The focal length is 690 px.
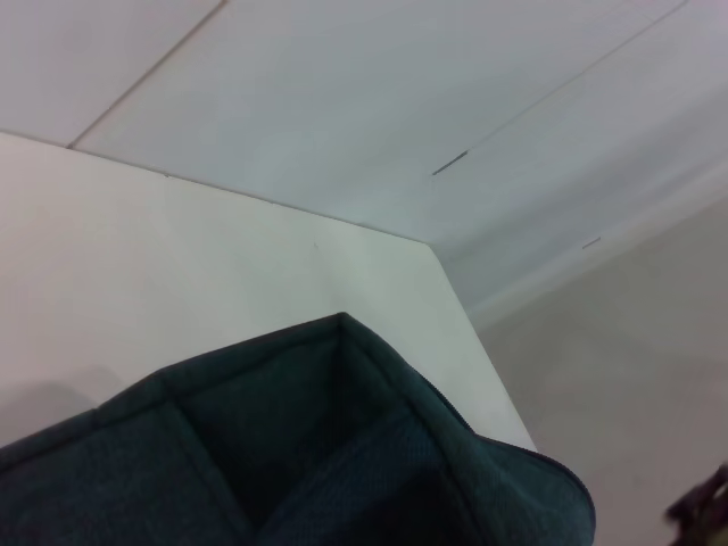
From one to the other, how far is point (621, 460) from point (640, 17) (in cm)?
112.0

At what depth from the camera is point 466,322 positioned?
0.922 meters

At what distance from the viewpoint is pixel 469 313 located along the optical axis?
1.447 m

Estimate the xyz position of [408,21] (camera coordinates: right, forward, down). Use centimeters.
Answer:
(3.5, 46.3, -17.0)

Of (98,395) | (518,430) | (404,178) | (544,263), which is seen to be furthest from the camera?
(544,263)

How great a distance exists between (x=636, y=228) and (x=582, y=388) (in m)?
0.386

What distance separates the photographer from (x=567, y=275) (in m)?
1.455

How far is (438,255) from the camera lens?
3.307ft

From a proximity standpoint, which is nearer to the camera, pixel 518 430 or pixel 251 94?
pixel 251 94

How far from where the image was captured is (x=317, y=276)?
641 millimetres

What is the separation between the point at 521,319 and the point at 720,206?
1.490ft

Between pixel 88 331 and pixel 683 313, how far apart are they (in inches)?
51.41

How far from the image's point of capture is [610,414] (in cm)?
148.0

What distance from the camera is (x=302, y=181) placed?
624mm

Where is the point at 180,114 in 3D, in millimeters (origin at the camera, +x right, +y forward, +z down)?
(-117, 461, -107)

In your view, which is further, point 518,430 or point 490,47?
point 518,430

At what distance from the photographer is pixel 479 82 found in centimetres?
57.8

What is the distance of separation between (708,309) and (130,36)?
4.317 ft

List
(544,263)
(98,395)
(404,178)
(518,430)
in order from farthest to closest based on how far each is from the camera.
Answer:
(544,263) → (518,430) → (404,178) → (98,395)

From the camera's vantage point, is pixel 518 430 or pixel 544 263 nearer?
pixel 518 430

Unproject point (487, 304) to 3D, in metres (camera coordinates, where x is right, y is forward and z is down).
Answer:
(0.270, 1.435, 0.058)

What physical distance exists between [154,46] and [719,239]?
4.207 ft

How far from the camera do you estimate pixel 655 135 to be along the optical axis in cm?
88.1
